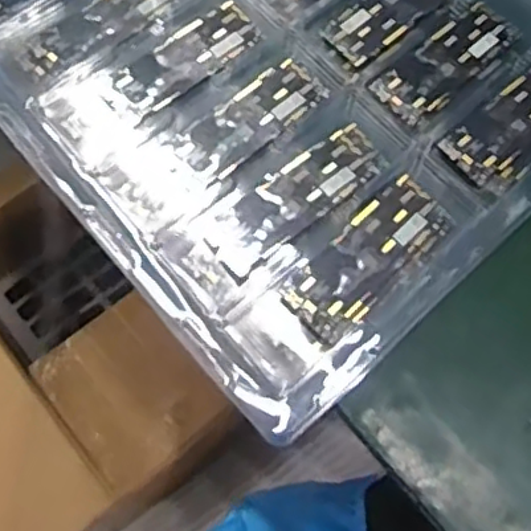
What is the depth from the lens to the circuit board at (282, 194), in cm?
51.9
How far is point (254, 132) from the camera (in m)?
0.54
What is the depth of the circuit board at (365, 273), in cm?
50.5
